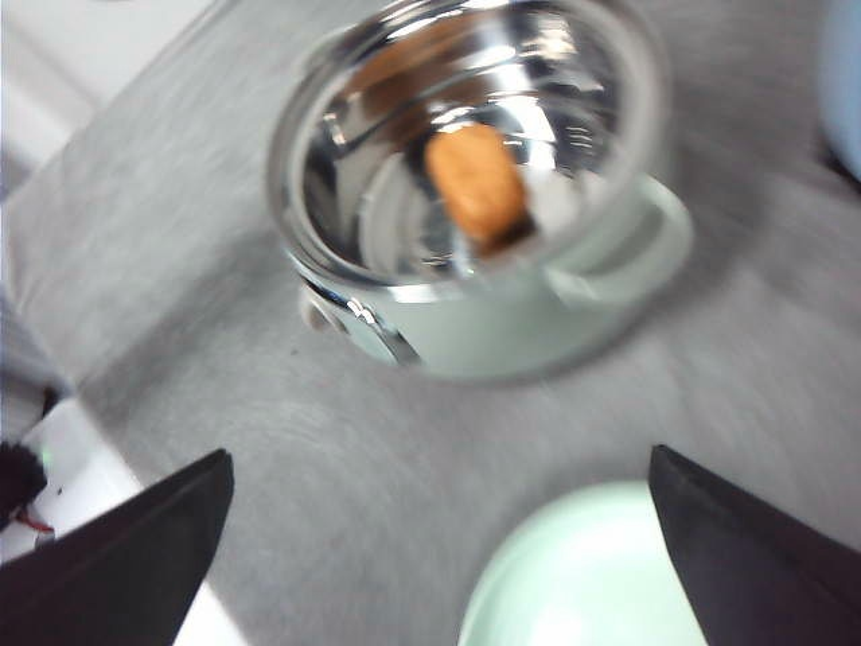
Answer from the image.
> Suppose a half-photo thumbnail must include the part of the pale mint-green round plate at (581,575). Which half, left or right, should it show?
right
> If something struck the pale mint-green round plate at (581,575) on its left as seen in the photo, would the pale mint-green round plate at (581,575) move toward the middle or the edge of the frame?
the edge
